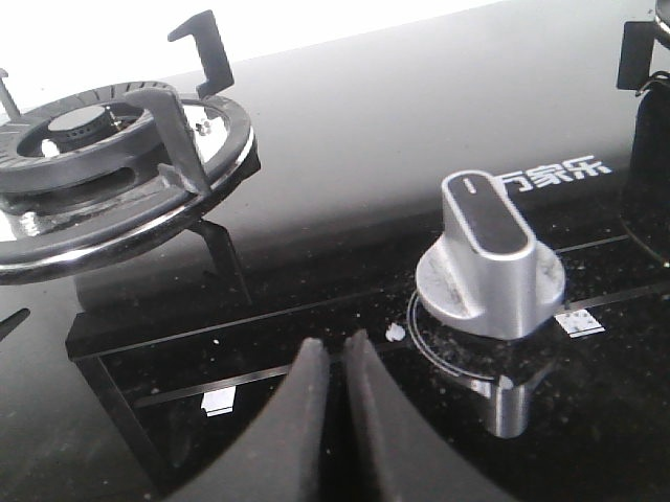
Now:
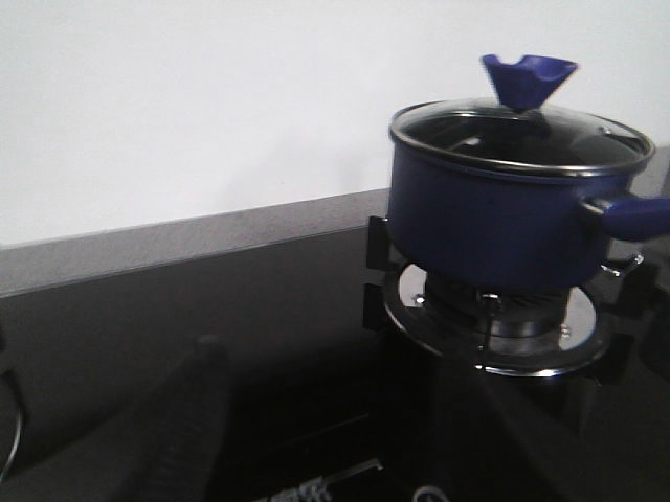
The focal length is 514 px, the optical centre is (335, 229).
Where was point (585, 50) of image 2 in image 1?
out of view
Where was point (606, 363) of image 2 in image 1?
out of view
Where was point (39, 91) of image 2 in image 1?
out of view
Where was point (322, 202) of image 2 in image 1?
out of view
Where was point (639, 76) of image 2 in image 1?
out of view
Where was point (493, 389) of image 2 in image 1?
on the gripper
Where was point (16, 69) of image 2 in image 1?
out of view
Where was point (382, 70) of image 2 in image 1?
out of view
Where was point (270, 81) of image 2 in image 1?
out of view
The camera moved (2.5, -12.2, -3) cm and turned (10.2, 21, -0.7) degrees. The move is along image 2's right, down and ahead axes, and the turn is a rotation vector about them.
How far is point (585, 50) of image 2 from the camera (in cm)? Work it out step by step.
Same point in image 1: out of view, so can't triangulate
Estimated depth ≈ 71.7 cm
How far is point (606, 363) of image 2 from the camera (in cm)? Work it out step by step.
Same point in image 1: out of view, so can't triangulate
Estimated depth ≈ 37.1 cm
